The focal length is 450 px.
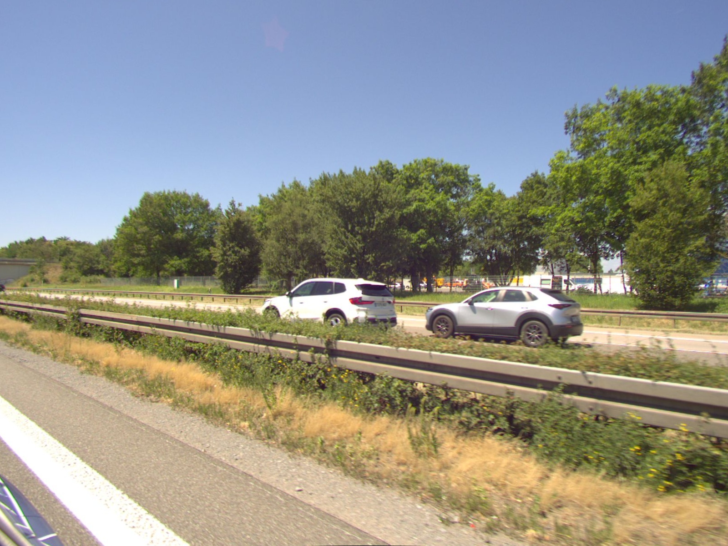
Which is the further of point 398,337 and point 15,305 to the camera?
point 15,305

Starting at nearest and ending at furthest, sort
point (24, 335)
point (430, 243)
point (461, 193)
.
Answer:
point (24, 335) → point (430, 243) → point (461, 193)

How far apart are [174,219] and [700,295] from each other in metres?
77.2

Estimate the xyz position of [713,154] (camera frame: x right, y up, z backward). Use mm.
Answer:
(21047, 6928, -26988)

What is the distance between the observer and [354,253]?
113ft

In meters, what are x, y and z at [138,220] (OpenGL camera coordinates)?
(-39.34, 8.86, -79.85)

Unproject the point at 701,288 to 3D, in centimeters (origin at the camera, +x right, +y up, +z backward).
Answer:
(1552, -71, -2063)

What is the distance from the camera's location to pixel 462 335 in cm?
924

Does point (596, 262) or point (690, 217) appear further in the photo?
point (596, 262)

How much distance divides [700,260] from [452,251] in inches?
1224

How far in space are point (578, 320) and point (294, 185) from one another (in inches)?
2090

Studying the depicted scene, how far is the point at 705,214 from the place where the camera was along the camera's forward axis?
21.4 m

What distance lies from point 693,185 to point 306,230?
2832cm

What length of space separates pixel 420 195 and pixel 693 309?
1334 inches

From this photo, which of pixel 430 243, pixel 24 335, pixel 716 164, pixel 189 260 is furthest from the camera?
pixel 189 260

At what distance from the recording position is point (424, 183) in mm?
43893

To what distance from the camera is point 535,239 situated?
159 feet

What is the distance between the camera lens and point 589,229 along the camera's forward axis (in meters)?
37.8

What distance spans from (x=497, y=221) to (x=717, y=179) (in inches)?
767

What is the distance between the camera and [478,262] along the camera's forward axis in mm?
56122

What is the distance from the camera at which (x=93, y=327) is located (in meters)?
10.8

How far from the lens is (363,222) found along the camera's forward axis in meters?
33.9

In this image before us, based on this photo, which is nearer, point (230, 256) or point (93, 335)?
point (93, 335)
